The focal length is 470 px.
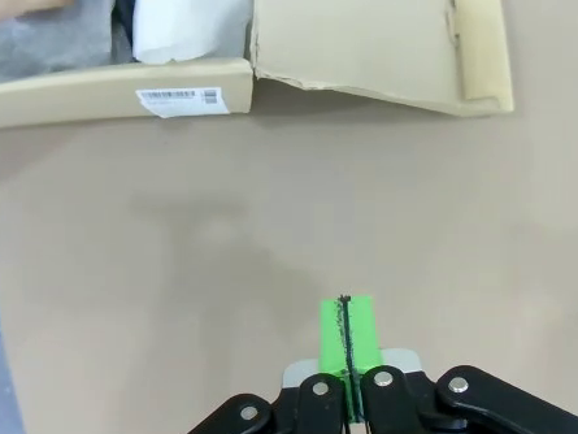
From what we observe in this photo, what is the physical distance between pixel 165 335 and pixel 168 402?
2.27 inches

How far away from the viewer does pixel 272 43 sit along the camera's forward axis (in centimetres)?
23.8

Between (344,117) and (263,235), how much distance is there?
11.2 cm

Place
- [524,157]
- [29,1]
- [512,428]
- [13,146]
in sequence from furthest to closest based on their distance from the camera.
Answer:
[524,157] → [13,146] → [29,1] → [512,428]

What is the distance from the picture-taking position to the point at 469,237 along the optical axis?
0.380 metres

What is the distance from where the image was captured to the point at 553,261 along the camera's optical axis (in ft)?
1.283

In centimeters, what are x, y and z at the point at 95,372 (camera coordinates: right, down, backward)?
(-15.7, 12.7, -34.8)

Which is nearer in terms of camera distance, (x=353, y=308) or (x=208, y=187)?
(x=353, y=308)

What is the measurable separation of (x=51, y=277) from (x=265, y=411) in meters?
0.302

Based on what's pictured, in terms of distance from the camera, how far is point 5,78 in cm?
23.5

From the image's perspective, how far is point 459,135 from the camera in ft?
1.231

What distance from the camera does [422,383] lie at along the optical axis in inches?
4.37

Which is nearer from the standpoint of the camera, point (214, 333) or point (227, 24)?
point (227, 24)

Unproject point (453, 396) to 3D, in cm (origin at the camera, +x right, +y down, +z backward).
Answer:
(3.8, 4.1, -9.9)

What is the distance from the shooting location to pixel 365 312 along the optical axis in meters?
0.144

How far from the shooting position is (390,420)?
95 millimetres

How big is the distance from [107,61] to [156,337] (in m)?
0.210

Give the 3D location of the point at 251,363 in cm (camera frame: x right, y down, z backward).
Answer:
(-2.9, 11.6, -36.3)

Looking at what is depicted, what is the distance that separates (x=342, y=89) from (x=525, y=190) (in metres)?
0.239

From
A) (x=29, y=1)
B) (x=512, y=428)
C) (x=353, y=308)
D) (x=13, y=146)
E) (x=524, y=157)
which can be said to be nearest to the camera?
(x=512, y=428)

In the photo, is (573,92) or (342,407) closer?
(342,407)

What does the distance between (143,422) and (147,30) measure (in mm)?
301

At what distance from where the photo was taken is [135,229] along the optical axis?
1.144 ft
